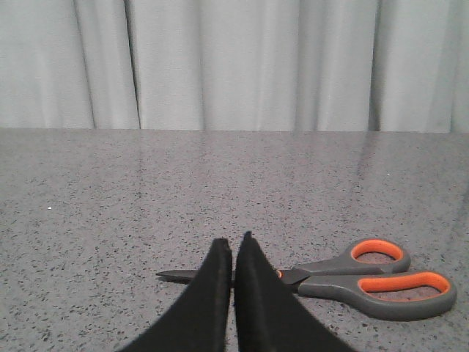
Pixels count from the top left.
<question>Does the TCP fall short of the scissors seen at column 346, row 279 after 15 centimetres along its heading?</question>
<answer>nope</answer>
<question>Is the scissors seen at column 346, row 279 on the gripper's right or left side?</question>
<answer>right</answer>
